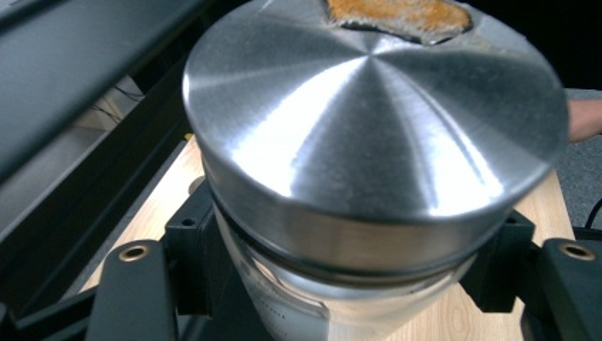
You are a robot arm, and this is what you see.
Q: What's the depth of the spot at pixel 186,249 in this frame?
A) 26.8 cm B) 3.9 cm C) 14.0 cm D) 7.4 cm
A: D)
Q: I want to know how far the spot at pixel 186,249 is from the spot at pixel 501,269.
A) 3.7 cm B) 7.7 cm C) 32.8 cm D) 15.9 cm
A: B)
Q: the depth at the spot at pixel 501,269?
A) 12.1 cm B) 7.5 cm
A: B)
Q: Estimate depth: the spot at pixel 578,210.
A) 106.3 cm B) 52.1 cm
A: A)
